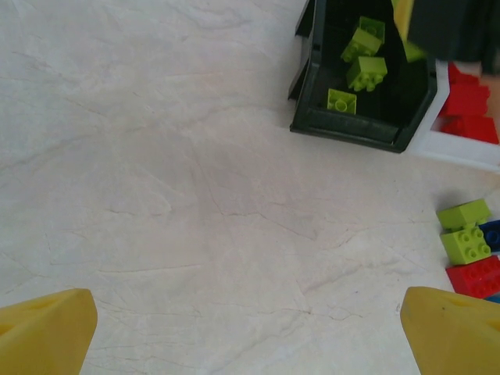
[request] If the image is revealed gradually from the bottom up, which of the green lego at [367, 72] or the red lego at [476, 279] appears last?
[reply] the green lego
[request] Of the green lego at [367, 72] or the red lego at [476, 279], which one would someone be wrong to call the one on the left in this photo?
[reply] the red lego
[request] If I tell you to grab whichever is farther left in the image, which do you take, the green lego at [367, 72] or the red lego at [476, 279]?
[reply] the green lego
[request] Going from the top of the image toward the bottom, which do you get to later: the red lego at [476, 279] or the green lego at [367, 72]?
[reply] the red lego
